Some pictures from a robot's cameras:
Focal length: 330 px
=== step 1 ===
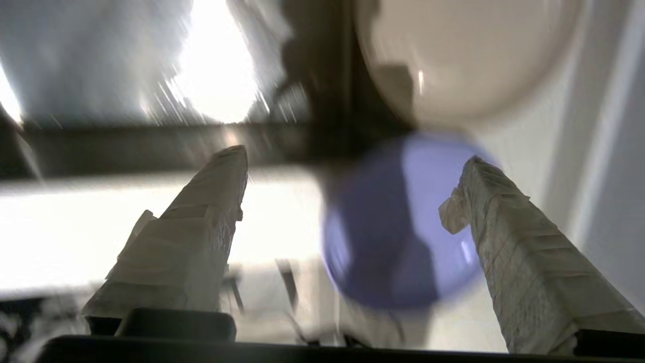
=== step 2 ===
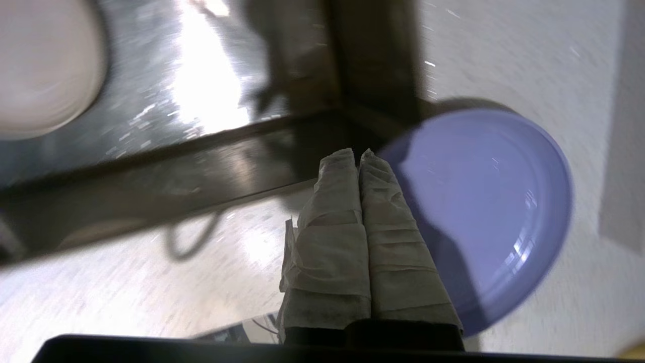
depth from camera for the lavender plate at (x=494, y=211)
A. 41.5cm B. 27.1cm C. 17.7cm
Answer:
B.
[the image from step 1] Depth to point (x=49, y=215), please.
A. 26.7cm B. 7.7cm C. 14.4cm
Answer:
A.
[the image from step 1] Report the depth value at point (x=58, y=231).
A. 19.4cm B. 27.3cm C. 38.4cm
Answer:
B.
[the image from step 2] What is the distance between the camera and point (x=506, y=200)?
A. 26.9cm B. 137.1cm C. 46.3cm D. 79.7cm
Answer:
A.
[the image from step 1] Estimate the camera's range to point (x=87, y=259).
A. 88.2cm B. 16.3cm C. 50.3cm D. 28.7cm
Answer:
D.
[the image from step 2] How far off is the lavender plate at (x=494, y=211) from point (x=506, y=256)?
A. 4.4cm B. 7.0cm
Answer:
A.
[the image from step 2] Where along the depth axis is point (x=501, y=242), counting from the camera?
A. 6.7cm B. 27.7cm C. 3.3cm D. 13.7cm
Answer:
B.
